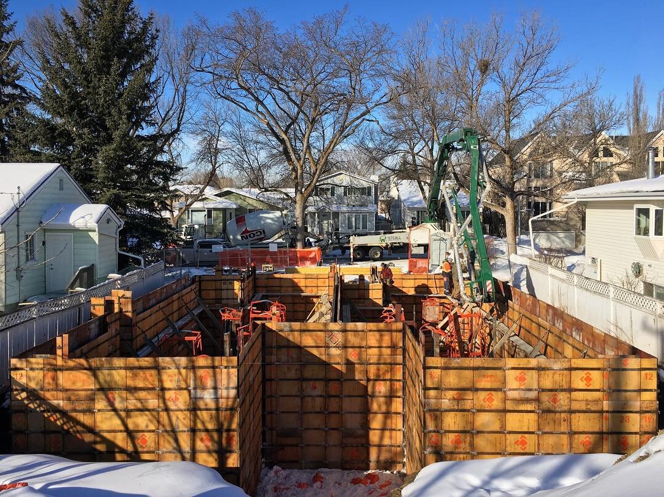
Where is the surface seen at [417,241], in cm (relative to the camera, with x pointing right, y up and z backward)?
(464, 37, -2934)

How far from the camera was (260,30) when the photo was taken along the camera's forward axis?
97.9ft

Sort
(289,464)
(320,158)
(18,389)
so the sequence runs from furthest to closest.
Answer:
(320,158) > (289,464) > (18,389)

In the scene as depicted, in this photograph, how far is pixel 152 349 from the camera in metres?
11.7

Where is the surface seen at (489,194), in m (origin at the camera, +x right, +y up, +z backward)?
(11.44, 3.94, -39.50)

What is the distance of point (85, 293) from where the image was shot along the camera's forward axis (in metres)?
11.9

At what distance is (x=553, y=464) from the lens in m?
7.13

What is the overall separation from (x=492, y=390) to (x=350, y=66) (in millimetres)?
25632

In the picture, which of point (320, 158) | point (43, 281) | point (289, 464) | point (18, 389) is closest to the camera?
point (18, 389)

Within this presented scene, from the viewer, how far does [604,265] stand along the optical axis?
1908 centimetres

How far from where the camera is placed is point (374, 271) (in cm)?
1962

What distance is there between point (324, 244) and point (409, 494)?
28201 mm

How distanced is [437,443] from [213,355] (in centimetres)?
871

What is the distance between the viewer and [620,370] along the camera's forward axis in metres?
8.02

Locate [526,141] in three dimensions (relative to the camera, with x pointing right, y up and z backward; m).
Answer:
(11.92, 6.55, -33.22)

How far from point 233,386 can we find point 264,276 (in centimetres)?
1089

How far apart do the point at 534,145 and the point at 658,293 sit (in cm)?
2022

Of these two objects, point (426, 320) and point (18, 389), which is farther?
point (426, 320)

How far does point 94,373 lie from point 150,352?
352 cm

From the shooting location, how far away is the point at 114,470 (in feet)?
22.5

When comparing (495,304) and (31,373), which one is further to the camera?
(495,304)

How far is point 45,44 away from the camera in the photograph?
117 ft

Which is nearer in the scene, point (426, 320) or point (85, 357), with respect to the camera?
point (85, 357)
